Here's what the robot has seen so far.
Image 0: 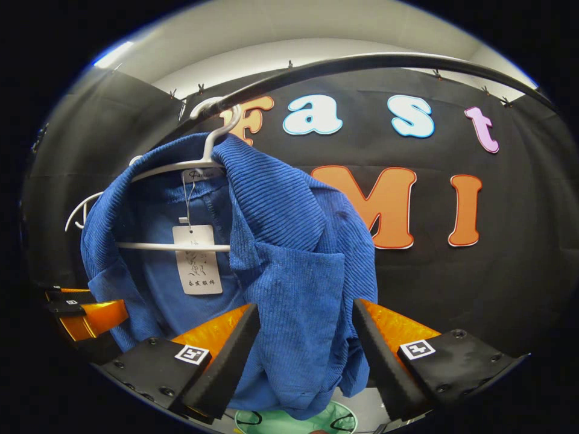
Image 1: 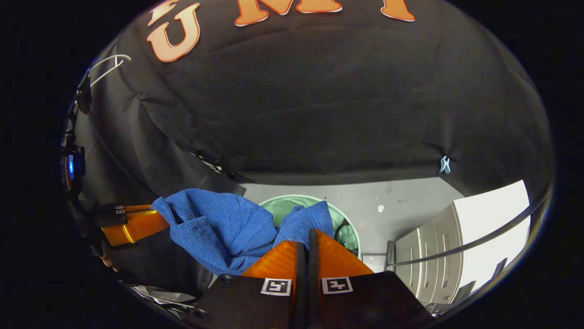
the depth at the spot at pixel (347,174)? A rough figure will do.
roughly 100 centimetres

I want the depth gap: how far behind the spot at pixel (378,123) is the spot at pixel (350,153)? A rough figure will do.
roughly 18 centimetres

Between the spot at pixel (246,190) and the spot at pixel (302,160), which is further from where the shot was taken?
the spot at pixel (246,190)

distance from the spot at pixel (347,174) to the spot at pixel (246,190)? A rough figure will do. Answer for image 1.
roughly 75 centimetres

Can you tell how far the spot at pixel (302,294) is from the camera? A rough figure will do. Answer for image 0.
roughly 18 centimetres

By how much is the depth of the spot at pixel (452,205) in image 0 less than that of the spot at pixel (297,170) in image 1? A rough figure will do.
52 centimetres

